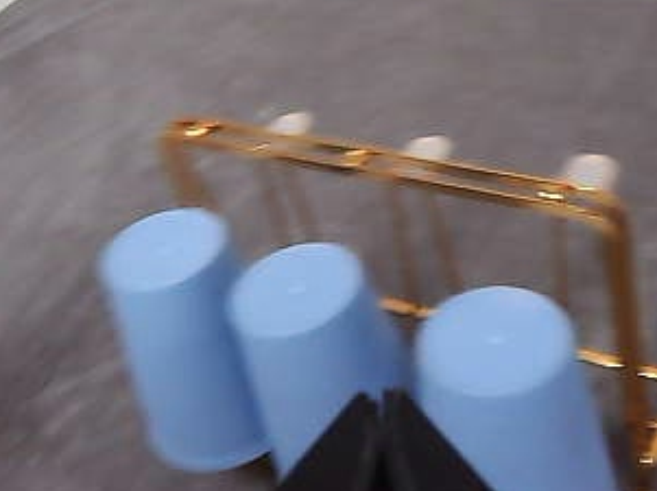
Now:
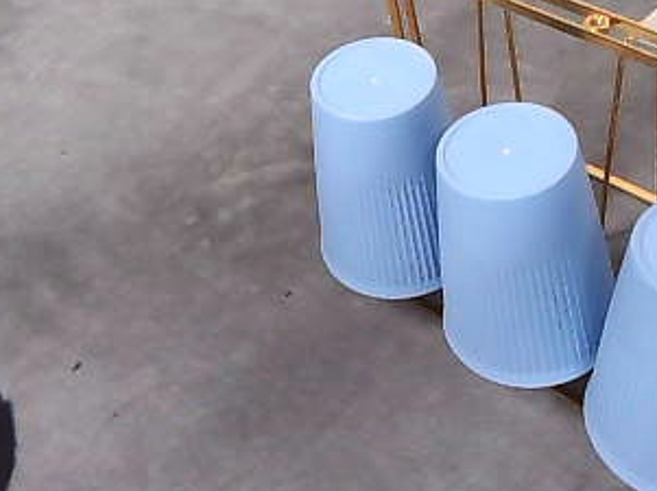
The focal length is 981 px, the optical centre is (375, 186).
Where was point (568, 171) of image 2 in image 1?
[356, 296]
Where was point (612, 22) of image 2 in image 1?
[373, 155]
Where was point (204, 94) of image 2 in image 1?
[22, 312]
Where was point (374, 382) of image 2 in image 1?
out of view
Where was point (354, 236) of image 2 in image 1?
[174, 410]
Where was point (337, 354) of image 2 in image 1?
out of view
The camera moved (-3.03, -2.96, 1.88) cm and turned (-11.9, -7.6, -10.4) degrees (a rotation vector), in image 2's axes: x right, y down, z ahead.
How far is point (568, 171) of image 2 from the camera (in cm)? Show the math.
Same point in image 1: (356, 296)
Lens distortion: small
Corrected for the turn = (356, 296) rotated by (11.9, 7.6, 10.4) degrees = (485, 99)
Disparity in x = 485 - 568 = -83 px
Pixels from centre = 485 - 375 = 110 px
Depth = (focal length · move right - pixels from centre · move ahead) / disparity = (981 · (-3.03) - 110 · 1.88) / (-83) = (-2972.43 - 206.8) / (-83) = -3179.23 / (-83) = 38.3 cm
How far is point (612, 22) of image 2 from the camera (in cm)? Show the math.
Same point in image 1: (373, 155)
Lens distortion: small
Corrected for the turn = (373, 155) rotated by (11.9, 7.6, 10.4) degrees = (530, -41)
Disparity in x = 530 - 612 = -82 px
Pixels from centre = 530 - 375 = 155 px
Depth = (focal length · move right - pixels from centre · move ahead) / disparity = (981 · (-3.03) - 155 · 1.88) / (-82) = (-2972.43 - 291.4) / (-82) = -3263.83 / (-82) = 39.8 cm
